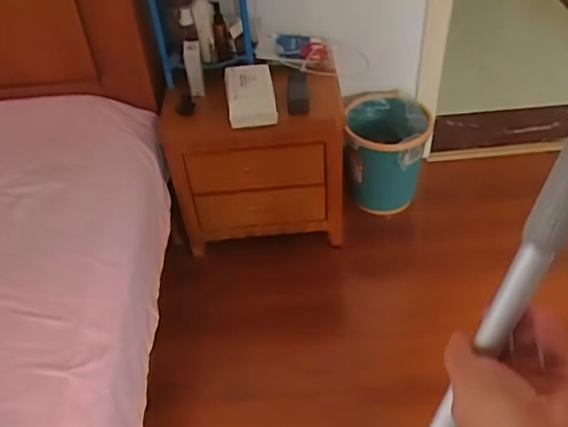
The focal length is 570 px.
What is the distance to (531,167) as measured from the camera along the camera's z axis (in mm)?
2318

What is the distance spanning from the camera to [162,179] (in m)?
1.723

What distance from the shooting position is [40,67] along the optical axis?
1639 millimetres

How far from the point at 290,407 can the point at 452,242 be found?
0.900 m

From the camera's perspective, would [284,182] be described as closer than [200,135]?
No

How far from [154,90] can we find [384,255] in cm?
95.4

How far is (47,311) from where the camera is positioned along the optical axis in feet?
3.725

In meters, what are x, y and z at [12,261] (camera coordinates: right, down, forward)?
(-0.586, 0.104, 1.233)

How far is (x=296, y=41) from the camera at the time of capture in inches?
75.75

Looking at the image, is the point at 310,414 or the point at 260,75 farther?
the point at 260,75

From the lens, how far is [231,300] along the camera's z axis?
1.949m

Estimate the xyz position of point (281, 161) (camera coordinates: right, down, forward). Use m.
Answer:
(-0.007, -0.152, 1.680)

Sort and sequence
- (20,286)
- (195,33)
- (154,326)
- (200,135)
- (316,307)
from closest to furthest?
1. (20,286)
2. (154,326)
3. (200,135)
4. (195,33)
5. (316,307)

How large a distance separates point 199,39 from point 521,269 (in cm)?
150.7

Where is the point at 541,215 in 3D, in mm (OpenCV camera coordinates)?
(167, 1, 372)

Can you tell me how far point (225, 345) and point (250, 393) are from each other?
15.0 centimetres

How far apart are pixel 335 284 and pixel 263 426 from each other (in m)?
0.605

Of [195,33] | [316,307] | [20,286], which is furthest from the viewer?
[316,307]

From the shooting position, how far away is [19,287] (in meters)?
1.177

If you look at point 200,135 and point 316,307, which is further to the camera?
point 316,307

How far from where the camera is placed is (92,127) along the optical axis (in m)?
1.551

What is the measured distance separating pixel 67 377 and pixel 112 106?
897mm

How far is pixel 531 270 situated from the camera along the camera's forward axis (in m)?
0.390
